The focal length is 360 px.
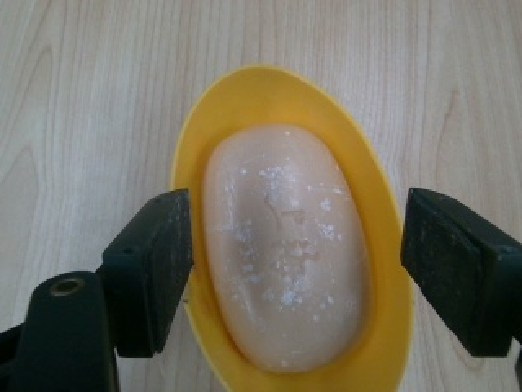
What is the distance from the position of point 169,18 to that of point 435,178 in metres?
0.173

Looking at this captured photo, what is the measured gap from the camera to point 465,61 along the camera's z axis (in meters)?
0.196

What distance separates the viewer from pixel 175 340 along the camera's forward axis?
162 mm

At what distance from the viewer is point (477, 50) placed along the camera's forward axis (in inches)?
7.79

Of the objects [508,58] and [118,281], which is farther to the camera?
[508,58]

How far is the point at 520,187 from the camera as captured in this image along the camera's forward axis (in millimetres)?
177

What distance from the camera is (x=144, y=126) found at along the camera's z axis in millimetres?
189

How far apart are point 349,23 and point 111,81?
0.456 ft

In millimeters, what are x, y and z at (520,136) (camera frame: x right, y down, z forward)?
(139, -32, 184)

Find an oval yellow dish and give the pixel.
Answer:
(252, 90)

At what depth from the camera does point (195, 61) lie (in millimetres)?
199

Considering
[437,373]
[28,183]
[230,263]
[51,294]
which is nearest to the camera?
[51,294]

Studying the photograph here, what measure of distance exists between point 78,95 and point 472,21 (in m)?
0.227

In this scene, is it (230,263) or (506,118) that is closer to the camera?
(230,263)

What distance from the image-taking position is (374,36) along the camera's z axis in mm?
201

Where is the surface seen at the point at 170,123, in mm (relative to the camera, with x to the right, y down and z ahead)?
(-48, -39, 189)

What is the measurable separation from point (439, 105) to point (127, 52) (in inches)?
6.89

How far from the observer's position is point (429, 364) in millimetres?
158
